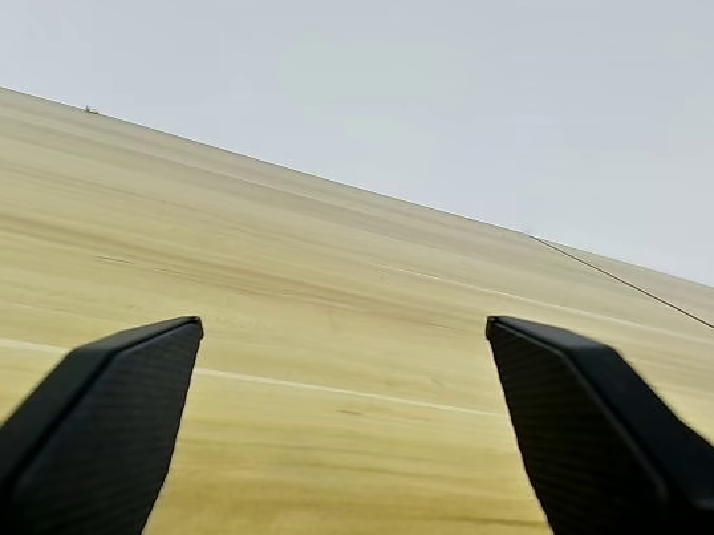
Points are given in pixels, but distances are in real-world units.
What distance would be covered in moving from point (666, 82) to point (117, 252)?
71.4cm

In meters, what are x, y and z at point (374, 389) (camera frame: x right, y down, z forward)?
(0.008, 0.058, 0.188)

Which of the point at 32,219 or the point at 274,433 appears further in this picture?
the point at 32,219

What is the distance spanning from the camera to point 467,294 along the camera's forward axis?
349 millimetres

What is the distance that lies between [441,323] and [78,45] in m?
0.544

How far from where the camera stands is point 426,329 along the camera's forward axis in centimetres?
26.2

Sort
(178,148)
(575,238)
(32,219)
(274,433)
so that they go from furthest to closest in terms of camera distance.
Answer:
(575,238), (178,148), (32,219), (274,433)

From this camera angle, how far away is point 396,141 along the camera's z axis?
0.576 m

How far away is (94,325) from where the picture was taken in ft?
0.579

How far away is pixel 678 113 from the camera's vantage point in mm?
603

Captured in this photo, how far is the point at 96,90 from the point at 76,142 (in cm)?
14.6

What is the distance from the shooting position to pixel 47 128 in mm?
426

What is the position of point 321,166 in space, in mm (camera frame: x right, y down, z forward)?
(-50, -142, 575)

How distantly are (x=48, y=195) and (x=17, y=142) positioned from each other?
13.5 centimetres

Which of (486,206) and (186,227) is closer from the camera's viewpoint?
(186,227)

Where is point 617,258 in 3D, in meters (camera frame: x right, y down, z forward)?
(0.439, -0.015, 0.697)

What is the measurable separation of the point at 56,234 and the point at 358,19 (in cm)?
44.0

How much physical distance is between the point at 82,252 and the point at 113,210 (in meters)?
0.073

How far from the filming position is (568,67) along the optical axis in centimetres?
56.6

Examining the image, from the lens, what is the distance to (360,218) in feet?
1.534

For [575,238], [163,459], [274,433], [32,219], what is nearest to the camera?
[163,459]

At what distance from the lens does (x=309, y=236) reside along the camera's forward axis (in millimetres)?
359

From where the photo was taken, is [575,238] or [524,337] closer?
[524,337]
